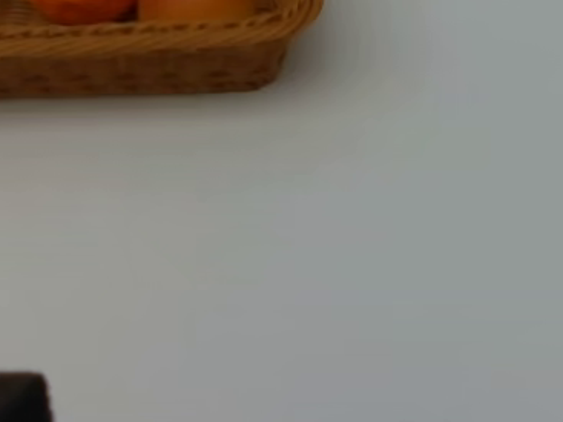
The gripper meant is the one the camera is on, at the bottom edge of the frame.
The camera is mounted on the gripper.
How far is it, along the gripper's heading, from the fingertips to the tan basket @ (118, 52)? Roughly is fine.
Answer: 36 centimeters.
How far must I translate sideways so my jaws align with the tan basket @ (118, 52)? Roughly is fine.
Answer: 14 centimeters left.
